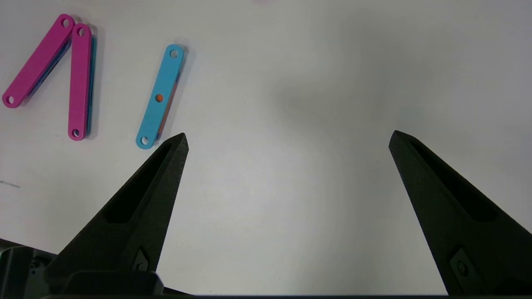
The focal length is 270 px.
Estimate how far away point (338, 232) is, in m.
0.306
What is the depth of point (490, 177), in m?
0.286
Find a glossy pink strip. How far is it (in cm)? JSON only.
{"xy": [58, 35], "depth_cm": 29.5}
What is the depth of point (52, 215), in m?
0.334
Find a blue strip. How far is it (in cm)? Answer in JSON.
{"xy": [171, 63], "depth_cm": 28.9}
